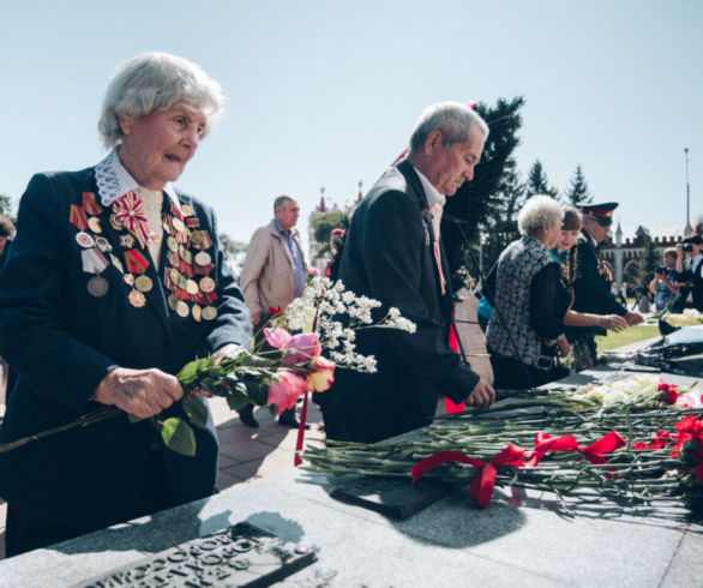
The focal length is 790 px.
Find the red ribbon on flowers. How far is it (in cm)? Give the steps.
Pixel: (481, 467)
Edges: (410, 469), (522, 465)
Span in the image = sqrt((522 - 410)**2 + (469 - 465)**2) = 112 px
Real span ~ 24.9 cm
Distance = focal length * real span / span in the image = 790 * 24.9 / 112 = 175.6 cm
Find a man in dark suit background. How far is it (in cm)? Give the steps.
Pixel: (407, 285)
Edges: (383, 438), (438, 105)
Span in the image = sqrt((438 - 383)**2 + (438 - 105)**2) = 338 px
Real span ~ 98.4 cm
Distance = focal length * real span / span in the image = 790 * 98.4 / 338 = 230.0 cm
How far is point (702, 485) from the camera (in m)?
1.676
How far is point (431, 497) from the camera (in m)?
1.754
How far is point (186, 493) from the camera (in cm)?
181.6
